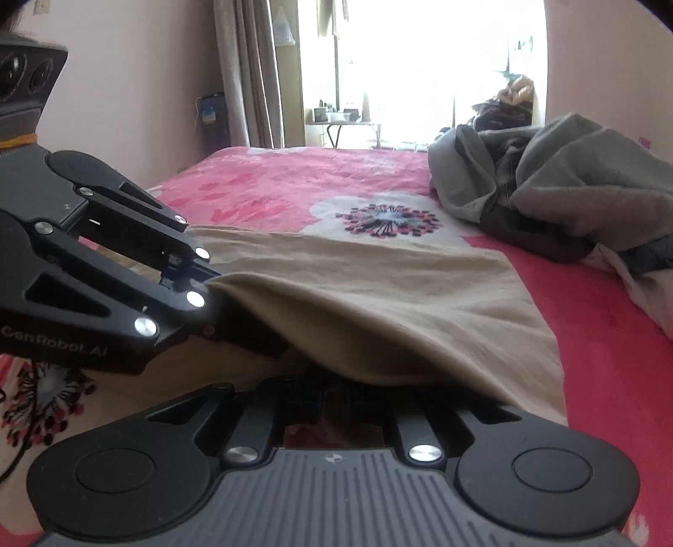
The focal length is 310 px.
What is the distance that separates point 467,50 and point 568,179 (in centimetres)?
319.4

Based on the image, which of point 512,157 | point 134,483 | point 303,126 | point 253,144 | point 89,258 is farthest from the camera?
point 303,126

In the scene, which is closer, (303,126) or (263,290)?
(263,290)

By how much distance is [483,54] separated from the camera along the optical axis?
223.2 centimetres

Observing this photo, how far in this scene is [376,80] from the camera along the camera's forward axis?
2546 mm

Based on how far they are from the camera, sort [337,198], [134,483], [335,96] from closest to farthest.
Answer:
1. [134,483]
2. [337,198]
3. [335,96]

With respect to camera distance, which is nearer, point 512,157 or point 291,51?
point 512,157

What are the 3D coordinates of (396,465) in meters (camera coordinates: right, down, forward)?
(0.012, 0.035, 0.055)

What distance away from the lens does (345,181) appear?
1.896 feet

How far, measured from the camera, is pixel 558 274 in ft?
0.964

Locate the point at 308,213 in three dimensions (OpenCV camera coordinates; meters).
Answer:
(-0.039, -0.109, 0.441)

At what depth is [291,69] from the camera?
5.623 feet

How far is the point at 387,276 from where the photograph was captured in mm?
265

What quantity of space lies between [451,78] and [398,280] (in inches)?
124.14

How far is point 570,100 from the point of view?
1053 millimetres

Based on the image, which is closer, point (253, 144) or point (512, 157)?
point (512, 157)

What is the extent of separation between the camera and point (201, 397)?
7.7 cm

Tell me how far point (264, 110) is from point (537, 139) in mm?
1618

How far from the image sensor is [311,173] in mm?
628

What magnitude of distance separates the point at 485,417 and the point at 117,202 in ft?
0.561

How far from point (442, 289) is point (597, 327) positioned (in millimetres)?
168

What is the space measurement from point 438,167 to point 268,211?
0.987 feet

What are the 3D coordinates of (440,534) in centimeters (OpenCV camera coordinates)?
(1.7, 3.9, 3.7)
